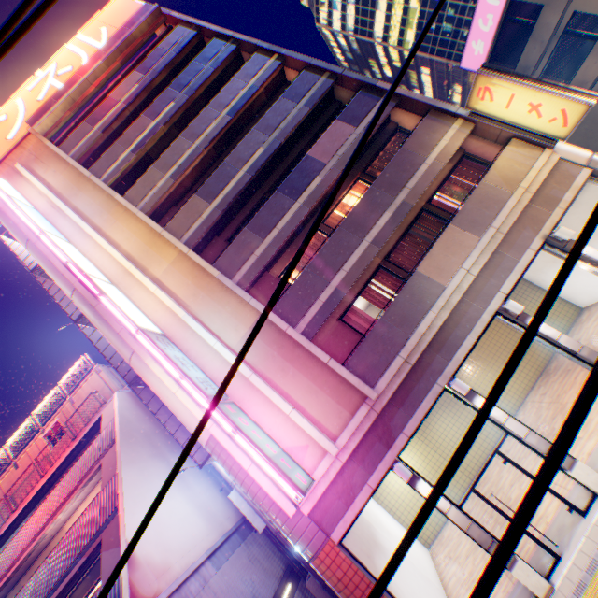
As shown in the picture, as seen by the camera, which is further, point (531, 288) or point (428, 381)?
point (531, 288)

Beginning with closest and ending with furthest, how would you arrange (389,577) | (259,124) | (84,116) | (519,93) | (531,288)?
(389,577), (519,93), (259,124), (531,288), (84,116)

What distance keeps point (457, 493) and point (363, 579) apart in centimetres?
862

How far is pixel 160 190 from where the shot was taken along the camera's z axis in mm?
13492

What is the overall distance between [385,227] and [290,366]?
19.3 ft

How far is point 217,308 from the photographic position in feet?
36.8

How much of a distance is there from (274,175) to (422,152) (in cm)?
650

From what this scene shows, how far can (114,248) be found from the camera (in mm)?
12961

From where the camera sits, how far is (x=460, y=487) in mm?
14055

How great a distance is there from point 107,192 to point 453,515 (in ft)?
58.8

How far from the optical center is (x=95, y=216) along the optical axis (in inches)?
555

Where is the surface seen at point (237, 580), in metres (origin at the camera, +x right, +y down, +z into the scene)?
(-2.30, 10.59, 11.24)

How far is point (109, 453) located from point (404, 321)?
14245 mm

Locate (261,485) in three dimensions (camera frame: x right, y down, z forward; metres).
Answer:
(-1.11, 5.46, 8.75)

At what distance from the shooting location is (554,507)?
8570 millimetres

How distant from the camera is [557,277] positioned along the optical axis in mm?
1280

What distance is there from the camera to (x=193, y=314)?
1135 centimetres

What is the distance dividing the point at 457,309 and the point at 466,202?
12.5 feet

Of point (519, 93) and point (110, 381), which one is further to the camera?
point (110, 381)

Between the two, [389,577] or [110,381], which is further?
[110,381]

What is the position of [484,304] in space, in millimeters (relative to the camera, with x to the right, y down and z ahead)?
(5762, 160, 9289)

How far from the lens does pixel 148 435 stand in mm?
15219

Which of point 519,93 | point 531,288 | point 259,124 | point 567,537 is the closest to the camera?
point 567,537
